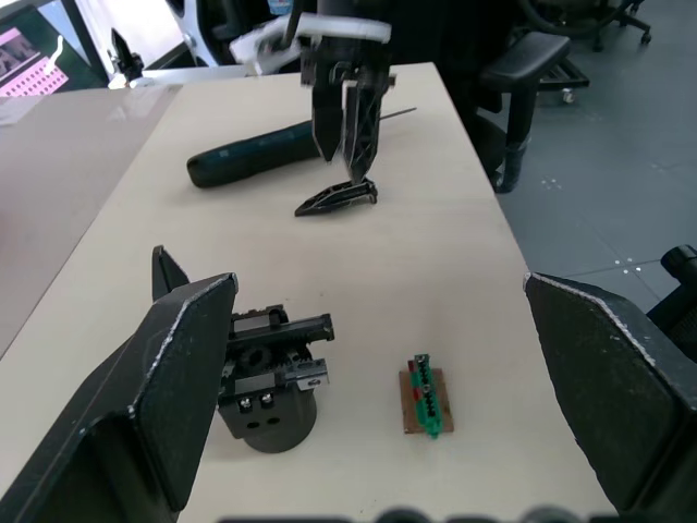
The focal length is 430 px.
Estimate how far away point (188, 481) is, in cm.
7.0
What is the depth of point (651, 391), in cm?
6.1
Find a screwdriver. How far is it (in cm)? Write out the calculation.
Position in the image: (256, 156)
Edges: (247, 140), (257, 172)
Size in the image = √((257 - 247)² + (172 - 140)²) = 34 px
Actual size ≈ 3.3 cm
Depth = focal length × actual size / size in the image = 430 × 3.3 / 34 = 41.7 cm
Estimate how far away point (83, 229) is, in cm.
40.8
